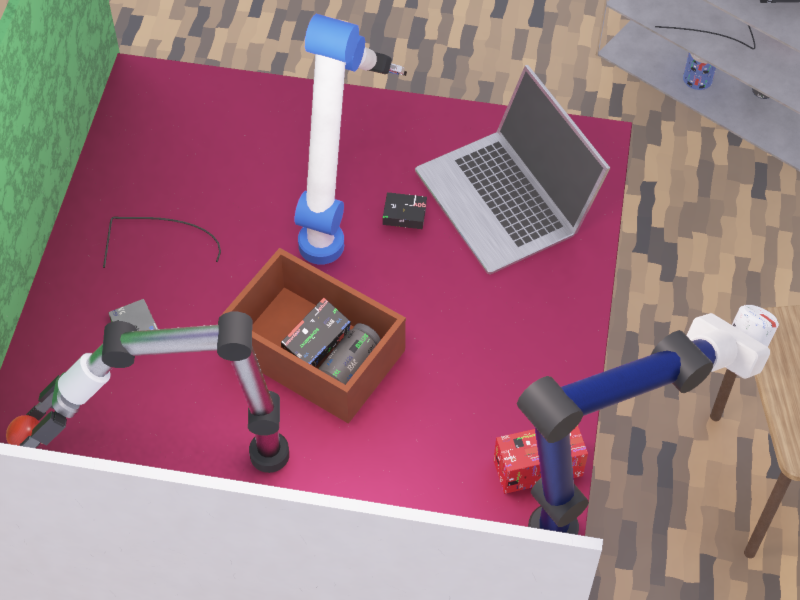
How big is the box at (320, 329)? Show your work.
Real span ≈ 11.8 cm
Edges: (296, 356), (338, 311)
Span in the image = √((338 - 296)² + (356 - 311)²) = 62 px
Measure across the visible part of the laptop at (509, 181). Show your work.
Real span ≈ 32.7 cm
Edges: (454, 226), (577, 128)
Span in the image = √((577 - 454)² + (226 - 128)²) = 157 px
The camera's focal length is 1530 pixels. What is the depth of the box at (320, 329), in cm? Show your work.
Distance = focal length × real span / span in the image = 1530 × 11.8 / 62 = 291.2 cm
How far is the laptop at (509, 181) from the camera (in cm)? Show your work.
Distance = focal length × real span / span in the image = 1530 × 32.7 / 157 = 318.7 cm
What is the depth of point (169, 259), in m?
3.164
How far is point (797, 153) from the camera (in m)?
4.379
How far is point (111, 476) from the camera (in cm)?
254.1
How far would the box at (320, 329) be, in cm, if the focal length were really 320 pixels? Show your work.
Distance = focal length × real span / span in the image = 320 × 11.8 / 62 = 60.9 cm
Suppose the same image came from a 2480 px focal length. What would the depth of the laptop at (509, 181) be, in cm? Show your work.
Distance = focal length × real span / span in the image = 2480 × 32.7 / 157 = 516.5 cm
